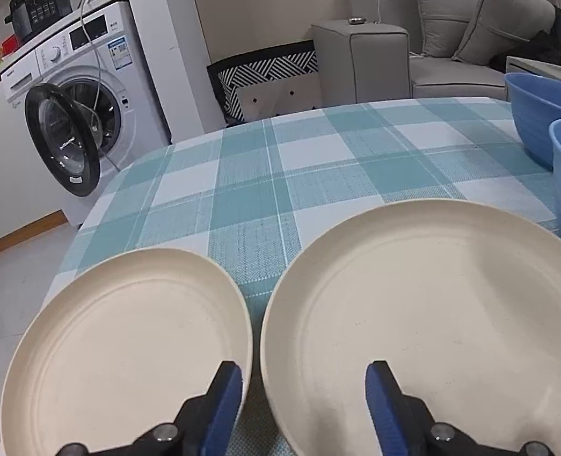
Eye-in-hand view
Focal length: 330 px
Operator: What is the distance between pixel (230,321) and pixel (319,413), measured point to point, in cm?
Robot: 7.5 centimeters
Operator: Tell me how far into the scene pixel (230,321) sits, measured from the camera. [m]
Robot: 0.183 meters
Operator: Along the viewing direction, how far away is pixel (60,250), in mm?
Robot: 1273 millimeters
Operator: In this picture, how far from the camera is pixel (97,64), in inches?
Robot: 37.5 inches
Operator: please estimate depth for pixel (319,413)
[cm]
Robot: 13.2 centimeters
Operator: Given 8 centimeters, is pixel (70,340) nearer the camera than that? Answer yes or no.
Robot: no
